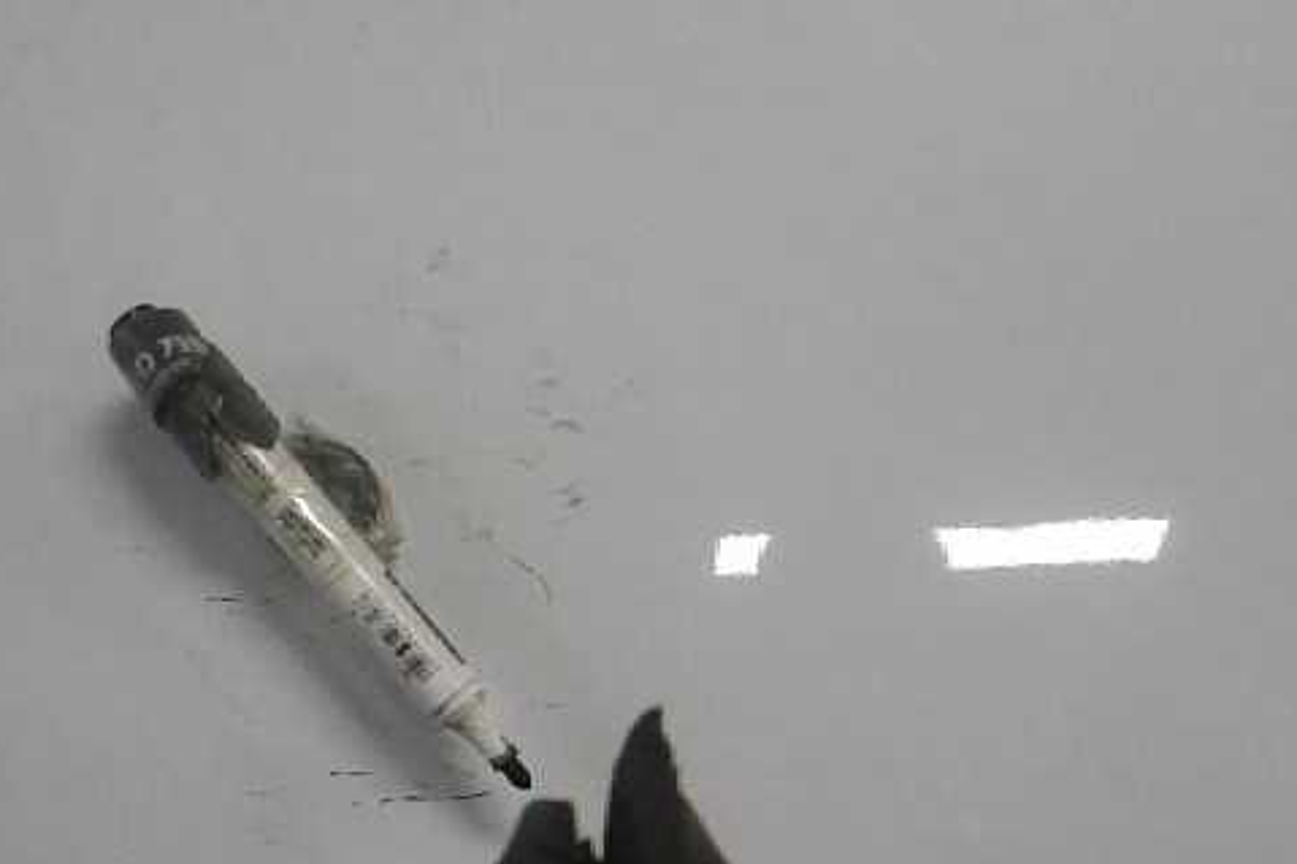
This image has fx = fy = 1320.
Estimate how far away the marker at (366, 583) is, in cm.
29.7
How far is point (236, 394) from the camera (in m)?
0.297
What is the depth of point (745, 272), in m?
0.322
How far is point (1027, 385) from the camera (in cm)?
32.1
